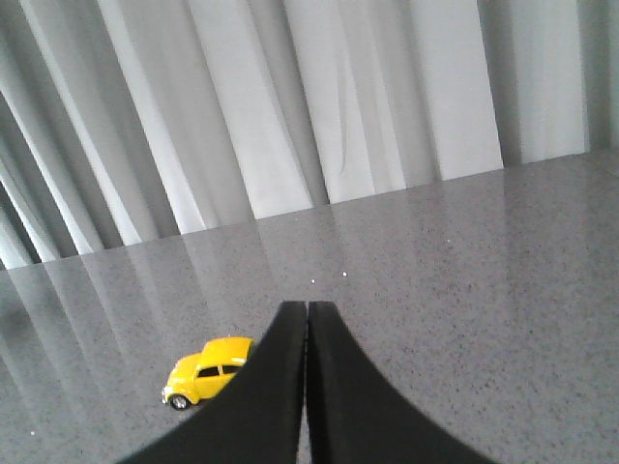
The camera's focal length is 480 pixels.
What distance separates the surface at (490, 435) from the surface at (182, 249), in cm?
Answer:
55.1 cm.
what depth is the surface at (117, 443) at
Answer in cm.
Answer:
39.1 cm.
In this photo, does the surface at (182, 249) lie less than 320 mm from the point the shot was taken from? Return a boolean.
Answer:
False
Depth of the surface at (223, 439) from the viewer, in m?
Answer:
0.061 m.
